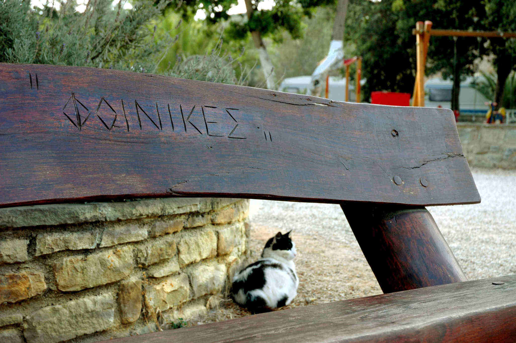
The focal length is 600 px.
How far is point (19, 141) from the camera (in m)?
1.268
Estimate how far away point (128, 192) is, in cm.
131.9
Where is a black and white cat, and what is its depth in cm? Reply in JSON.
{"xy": [268, 278], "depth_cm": 225.4}
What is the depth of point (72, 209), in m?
1.812
